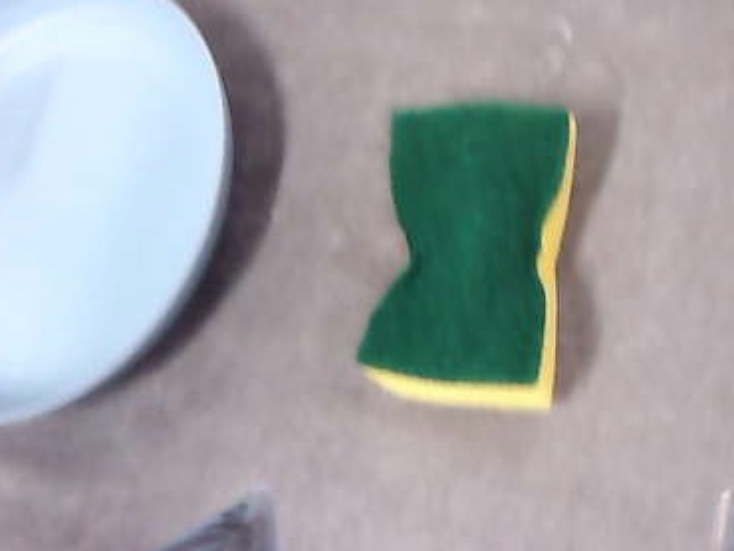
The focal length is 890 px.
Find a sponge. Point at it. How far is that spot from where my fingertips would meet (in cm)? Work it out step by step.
Where the fingertips would meet: pixel (501, 516), depth ~ 13.4 cm
Sponge: pixel (467, 252), depth ~ 30.4 cm
Ahead = object depth - fingertip depth = 30.4 - 13.4 = 17.0 cm
Right of the fingertips ~ -1.2 cm
Down from the fingertips ~ -5.7 cm
Total distance = sqrt(ahead**2 + right**2 + down**2) = sqrt(17.0**2 + (-1.2)**2 + (-5.7)**2) = 18.0 cm
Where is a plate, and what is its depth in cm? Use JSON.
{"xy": [40, 189], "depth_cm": 40.8}
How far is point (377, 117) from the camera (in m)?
0.37
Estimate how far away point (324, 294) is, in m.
0.36
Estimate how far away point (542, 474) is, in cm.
31.4
